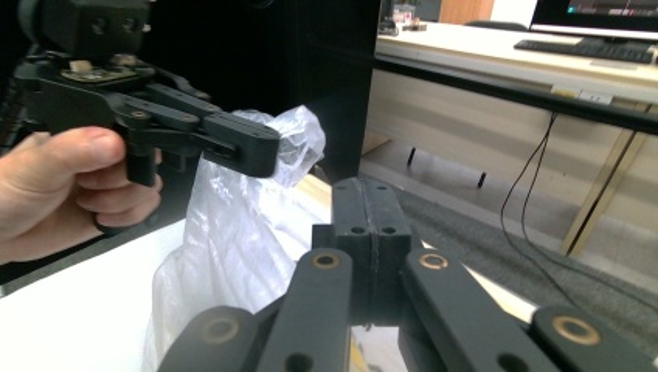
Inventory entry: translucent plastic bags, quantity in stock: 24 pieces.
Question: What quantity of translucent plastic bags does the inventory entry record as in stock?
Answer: The inventory entry records 24 pieces in stock.

Question: Check which of the spot at (180, 93) and the spot at (64, 98) is farther from the camera. Return JSON.
Answer: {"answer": "spot at (180, 93)"}

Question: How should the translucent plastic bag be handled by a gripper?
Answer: It should be gripped gently by its gathered top so that the thin plastic does not tear.

Question: Taking 270 cm as the threshold, is the spot at (623, 210) beyond it from the camera? Return JSON.
Answer: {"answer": false}

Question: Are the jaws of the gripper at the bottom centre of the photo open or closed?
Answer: The jaws of that gripper are closed together.

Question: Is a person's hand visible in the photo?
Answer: Yes, a hand is visible.

Question: how far apart the keyboard at (598, 47) and the spot at (39, 185)
[cm] Roughly is fine. Return JSON.
Answer: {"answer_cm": 176}

Question: Okay, the spot at (31, 180) versus the keyboard at (598, 47): which one's closer to the camera? Return JSON.
Answer: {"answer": "spot at (31, 180)"}

